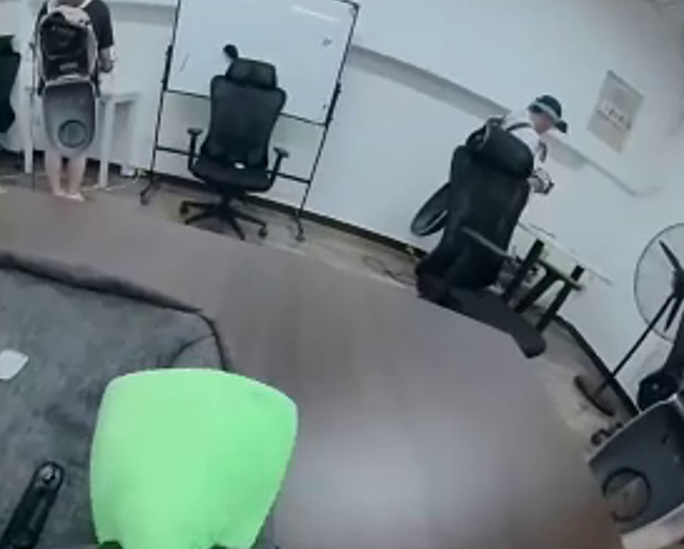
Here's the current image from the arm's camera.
Question: From this vantage point, how far off is the point at column 281, row 319? In metres, please.
Answer: 0.385 m

Question: Find the cloth. Give the pixel, then the depth in metres.
Answer: column 191, row 452, 0.089 m

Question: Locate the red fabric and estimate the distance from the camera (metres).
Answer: can't see any red fabric

